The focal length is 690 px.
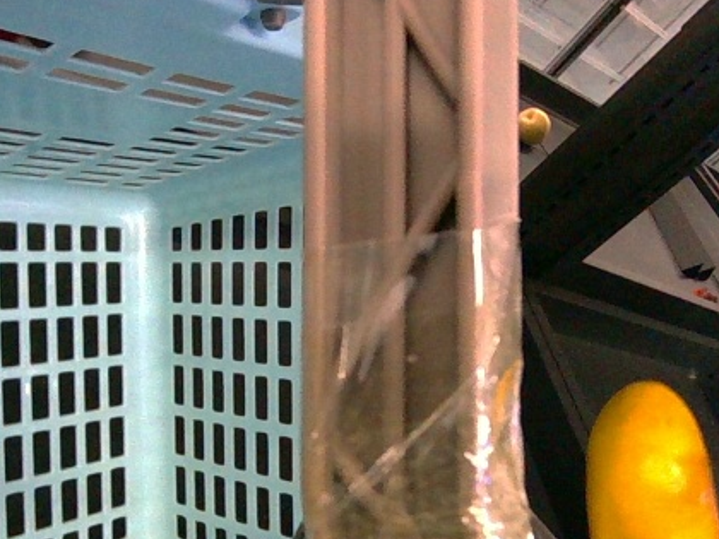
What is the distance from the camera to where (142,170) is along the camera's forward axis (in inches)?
12.26

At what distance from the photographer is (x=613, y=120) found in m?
0.823

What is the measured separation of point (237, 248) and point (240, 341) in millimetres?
45

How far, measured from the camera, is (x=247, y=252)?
0.319 m

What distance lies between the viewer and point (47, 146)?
25.5 centimetres

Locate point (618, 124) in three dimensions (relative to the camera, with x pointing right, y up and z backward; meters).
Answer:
(0.303, 0.170, -0.821)

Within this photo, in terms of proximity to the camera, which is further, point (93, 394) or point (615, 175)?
point (615, 175)

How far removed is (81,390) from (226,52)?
0.733 feet

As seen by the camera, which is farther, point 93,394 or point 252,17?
point 93,394

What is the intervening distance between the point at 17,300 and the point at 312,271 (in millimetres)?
286

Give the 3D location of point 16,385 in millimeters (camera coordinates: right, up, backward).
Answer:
(-163, -55, -313)

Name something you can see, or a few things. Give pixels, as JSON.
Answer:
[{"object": "mango", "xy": [653, 476]}]

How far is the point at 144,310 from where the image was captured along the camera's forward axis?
0.361 m

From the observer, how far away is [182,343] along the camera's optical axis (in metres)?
0.360

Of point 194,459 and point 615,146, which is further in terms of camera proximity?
point 615,146

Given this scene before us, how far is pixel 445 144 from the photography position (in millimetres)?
74

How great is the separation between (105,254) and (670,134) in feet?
2.331

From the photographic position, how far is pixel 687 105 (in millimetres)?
805
